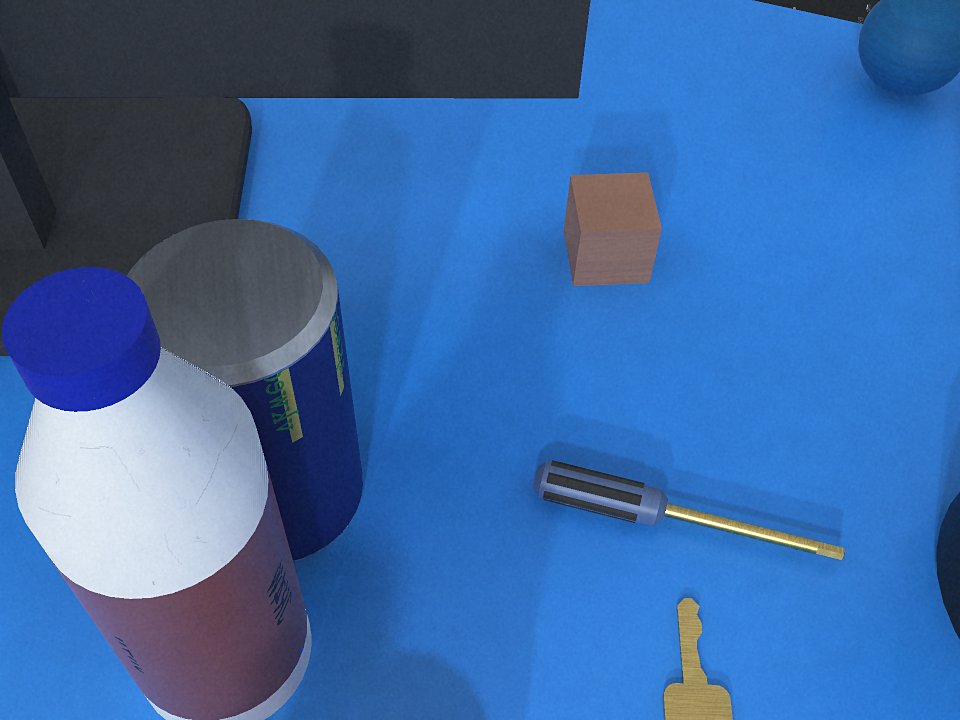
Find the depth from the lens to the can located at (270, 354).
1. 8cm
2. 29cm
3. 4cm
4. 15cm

2

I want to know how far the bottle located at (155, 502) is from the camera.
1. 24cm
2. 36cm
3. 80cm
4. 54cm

1

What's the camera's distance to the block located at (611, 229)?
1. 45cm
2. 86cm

1

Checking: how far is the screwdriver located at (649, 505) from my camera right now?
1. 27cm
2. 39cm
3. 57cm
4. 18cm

2

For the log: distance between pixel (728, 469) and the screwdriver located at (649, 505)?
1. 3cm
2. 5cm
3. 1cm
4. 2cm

2

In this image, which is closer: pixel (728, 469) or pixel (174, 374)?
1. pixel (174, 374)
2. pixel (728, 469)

1

